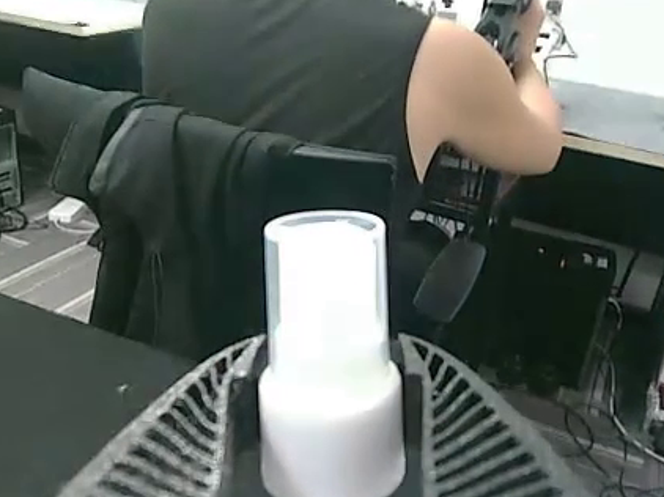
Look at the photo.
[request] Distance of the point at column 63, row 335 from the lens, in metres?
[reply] approximately 0.632 metres
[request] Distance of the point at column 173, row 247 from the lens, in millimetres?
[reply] approximately 774 millimetres
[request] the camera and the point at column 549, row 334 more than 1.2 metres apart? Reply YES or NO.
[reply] YES
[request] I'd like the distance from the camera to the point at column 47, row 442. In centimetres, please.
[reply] approximately 52.5 centimetres
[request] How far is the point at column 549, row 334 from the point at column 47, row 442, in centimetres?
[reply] approximately 140.1 centimetres
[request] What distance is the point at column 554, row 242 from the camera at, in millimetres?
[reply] approximately 1621 millimetres
